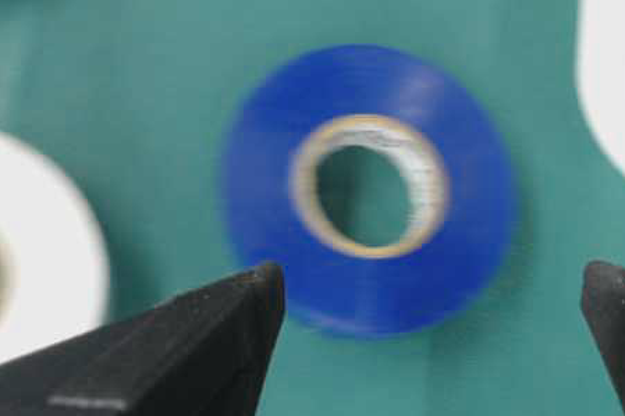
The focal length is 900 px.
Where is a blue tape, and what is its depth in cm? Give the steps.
Location: (344, 292)
Edge pixels: (262, 84), (473, 296)
Apparent span = √((473 − 262)² + (296 − 84)²) = 299 px
Real span ≈ 7.4 cm
Distance from the camera = focal length × real span ÷ apparent span = 900 × 7.4 ÷ 299 = 22.3 cm
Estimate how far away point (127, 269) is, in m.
0.23
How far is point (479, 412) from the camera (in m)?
0.24
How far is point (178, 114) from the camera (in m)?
0.24
